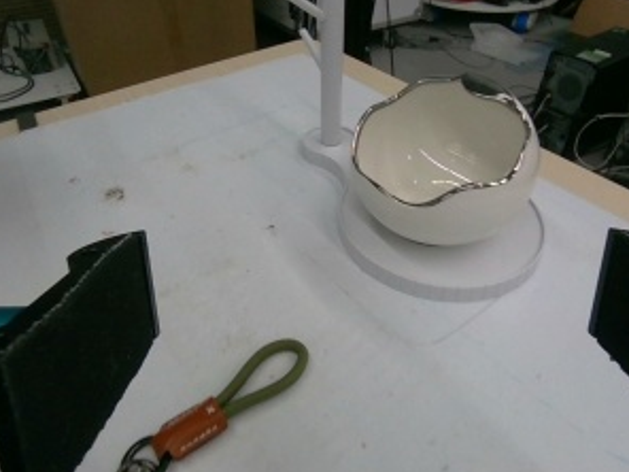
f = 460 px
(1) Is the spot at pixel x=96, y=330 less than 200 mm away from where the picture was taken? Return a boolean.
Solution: true
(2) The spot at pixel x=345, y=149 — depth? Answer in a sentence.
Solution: The spot at pixel x=345, y=149 has a depth from the camera of 45.3 cm.
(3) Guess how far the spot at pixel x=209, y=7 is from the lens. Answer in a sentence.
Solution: The spot at pixel x=209, y=7 has a depth from the camera of 181.0 cm.
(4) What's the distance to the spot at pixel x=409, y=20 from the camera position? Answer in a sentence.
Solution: Seen from the camera, the spot at pixel x=409, y=20 lies at a depth of 256.5 cm.
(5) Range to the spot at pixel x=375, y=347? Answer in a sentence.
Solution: The spot at pixel x=375, y=347 lies at roughly 30.0 cm from the camera.
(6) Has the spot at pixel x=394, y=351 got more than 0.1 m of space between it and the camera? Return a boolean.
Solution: true
